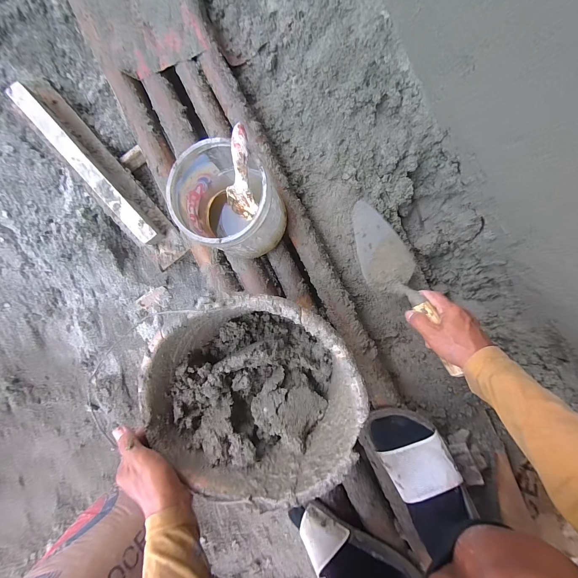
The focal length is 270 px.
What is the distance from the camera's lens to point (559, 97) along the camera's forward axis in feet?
0.876

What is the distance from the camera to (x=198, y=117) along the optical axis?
20.95 inches

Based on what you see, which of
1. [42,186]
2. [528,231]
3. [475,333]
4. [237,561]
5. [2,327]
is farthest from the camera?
[237,561]

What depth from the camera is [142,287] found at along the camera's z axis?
689 mm

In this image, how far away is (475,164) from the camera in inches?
16.94

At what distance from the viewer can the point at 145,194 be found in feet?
1.991

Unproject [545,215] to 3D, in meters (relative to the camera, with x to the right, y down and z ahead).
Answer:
(0.327, -0.094, 0.348)

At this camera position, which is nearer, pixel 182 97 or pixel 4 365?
pixel 182 97

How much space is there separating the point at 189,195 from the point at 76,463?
1049 millimetres

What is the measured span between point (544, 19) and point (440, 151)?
0.236 metres

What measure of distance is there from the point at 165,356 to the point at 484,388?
0.410m

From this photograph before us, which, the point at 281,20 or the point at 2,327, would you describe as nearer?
the point at 281,20

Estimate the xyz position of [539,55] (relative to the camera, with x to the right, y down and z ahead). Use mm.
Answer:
(245, -228, 267)

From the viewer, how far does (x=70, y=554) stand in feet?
1.918

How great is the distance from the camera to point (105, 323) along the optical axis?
765 millimetres

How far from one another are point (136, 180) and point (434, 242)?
63.3 cm

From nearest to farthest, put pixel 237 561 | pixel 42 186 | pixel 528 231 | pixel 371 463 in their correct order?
pixel 528 231 → pixel 371 463 → pixel 42 186 → pixel 237 561

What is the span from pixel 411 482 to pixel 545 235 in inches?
15.87

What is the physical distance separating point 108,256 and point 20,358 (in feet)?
1.646

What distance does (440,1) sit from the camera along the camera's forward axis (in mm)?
347

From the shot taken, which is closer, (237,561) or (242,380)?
(242,380)

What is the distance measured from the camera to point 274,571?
2.668 ft

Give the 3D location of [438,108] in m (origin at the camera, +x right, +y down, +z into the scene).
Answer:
(0.246, -0.299, 0.450)
